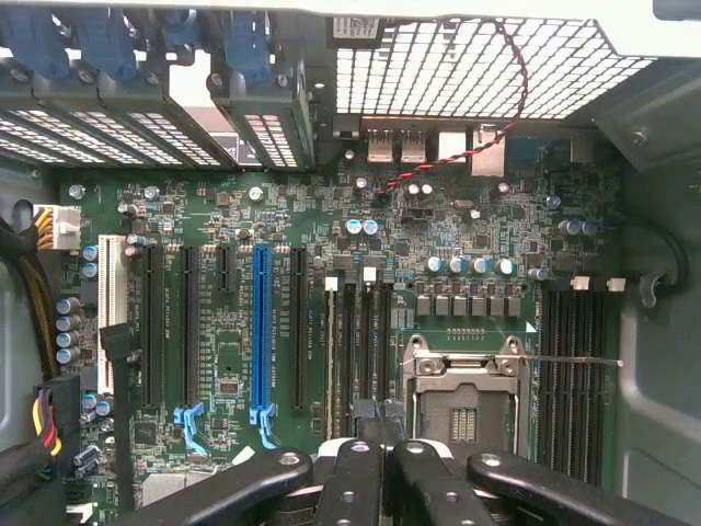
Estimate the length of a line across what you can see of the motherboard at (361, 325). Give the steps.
Physical size ≈ 31.2 cm
Edge pixels: (65, 348), (610, 307)
Size in the image = √((610 − 65)² + (348 − 307)²) = 547 px
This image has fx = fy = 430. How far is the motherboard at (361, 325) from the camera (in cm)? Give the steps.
Distance from the camera = focal length × physical size / size in the image = 430 × 31.2 / 547 = 24.5 cm
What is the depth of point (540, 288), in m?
0.25
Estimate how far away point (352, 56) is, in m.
0.15
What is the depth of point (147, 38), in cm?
13.0
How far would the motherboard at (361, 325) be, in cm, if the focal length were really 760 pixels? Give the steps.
Distance from the camera = focal length × physical size / size in the image = 760 × 31.2 / 547 = 43.3 cm
